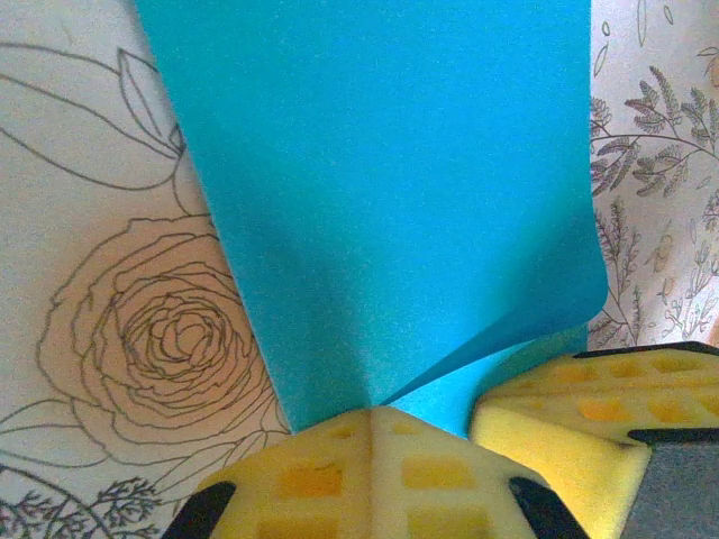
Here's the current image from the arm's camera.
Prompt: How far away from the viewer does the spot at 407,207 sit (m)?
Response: Depth: 0.084 meters.

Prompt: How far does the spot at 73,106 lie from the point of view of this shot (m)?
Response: 0.052 meters or so.

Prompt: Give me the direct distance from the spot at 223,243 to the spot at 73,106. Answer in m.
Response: Looks like 0.025 meters.

